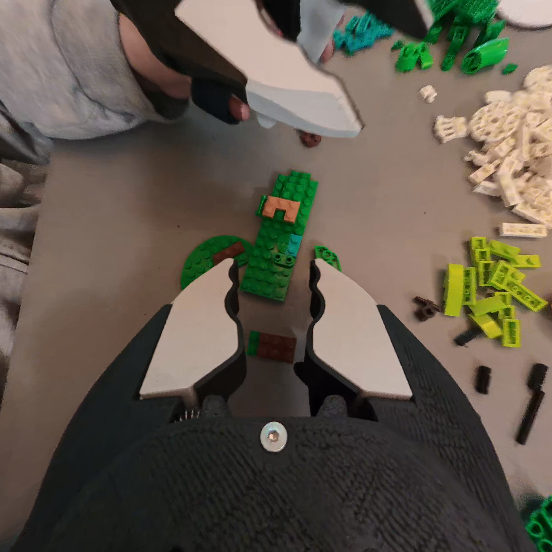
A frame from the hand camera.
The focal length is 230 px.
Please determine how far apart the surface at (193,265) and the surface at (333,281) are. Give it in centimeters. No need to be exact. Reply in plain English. The real-world distance between the surface at (193,265) and the surface at (333,281) is approximately 11 cm.
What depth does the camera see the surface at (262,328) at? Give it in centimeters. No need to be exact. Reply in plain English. The camera is separated from the surface at (262,328) by 16 cm.
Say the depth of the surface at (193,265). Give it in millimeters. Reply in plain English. The z-distance from the camera to the surface at (193,265) is 177 mm.
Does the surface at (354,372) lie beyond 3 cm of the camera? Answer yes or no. Yes.
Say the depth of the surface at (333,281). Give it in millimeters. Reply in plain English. Along the camera's viewing axis, the surface at (333,281) is 107 mm out.
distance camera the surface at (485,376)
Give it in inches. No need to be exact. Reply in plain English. From where the picture was taken, the surface at (485,376) is about 5 in away.
